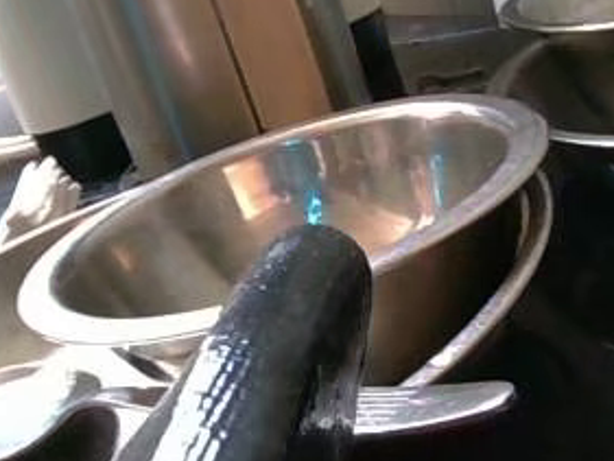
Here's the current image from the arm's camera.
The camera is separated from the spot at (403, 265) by 16.0 cm.
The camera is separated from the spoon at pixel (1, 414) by 22.7 cm.
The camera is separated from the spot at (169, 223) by 24.1 cm.
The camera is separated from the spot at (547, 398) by 17.5 cm.
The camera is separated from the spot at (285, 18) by 36.3 cm.
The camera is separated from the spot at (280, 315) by 7.8 cm.
